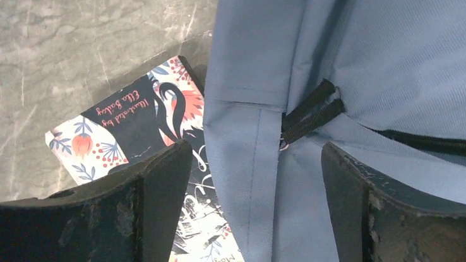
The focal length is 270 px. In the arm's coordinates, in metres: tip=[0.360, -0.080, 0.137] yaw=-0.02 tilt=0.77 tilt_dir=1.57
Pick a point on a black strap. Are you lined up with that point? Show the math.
Black strap: at (298, 126)
Going straight down, the gripper lands at: (259, 130)
Offset right in the image ≈ 0.026 m
Offset up in the image ≈ 0.004 m
Image right, in the arm's axes = (cos(yaw), sin(yaw)) = (cos(-0.02), sin(-0.02)) = (1.000, -0.020)
Image up, in the arm's axes = (-sin(yaw), cos(yaw)) = (0.020, 1.000)
Move = offset right · image right + offset up · image up = 0.026 · (1.000, -0.020) + 0.004 · (0.020, 1.000) = (0.026, 0.003) m
New position = tip + move = (0.360, -0.080) + (0.026, 0.003) = (0.386, -0.077) m
Length of the move = √(0.026² + 0.003²) = 0.026 m
Lined up (within 0.02 m)? 0.026 ≥ 0.02, so no
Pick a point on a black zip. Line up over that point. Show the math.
Black zip: at (452, 146)
Going straight down, the gripper lands at: (259, 130)
Offset right in the image ≈ 0.126 m
Offset up in the image ≈ -0.007 m
Image right, in the arm's axes = (cos(yaw), sin(yaw)) = (cos(-0.02), sin(-0.02)) = (1.000, -0.020)
Image up, in the arm's axes = (-sin(yaw), cos(yaw)) = (0.020, 1.000)
Move = offset right · image right + offset up · image up = 0.126 · (1.000, -0.020) + (-0.007) · (0.020, 1.000) = (0.126, -0.010) m
New position = tip + move = (0.360, -0.080) + (0.126, -0.010) = (0.486, -0.090) m
Length of the move = √(0.126² + (-0.010)²) = 0.126 m
Already lined up (within 0.02 m)? 0.126 ≥ 0.02, so no
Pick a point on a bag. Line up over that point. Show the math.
Bag: at (408, 29)
Going straight down, the gripper lands at: (259, 130)
Offset right in the image ≈ 0.083 m
Offset up in the image ≈ 0.063 m
Image right, in the arm's axes = (cos(yaw), sin(yaw)) = (cos(-0.02), sin(-0.02)) = (1.000, -0.020)
Image up, in the arm's axes = (-sin(yaw), cos(yaw)) = (0.020, 1.000)
Move = offset right · image right + offset up · image up = 0.083 · (1.000, -0.020) + 0.063 · (0.020, 1.000) = (0.084, 0.061) m
New position = tip + move = (0.360, -0.080) + (0.084, 0.061) = (0.444, -0.019) m
Length of the move = √(0.084² + 0.061²) = 0.104 m
Already lined up (within 0.02 m)? 0.104 ≥ 0.02, so no
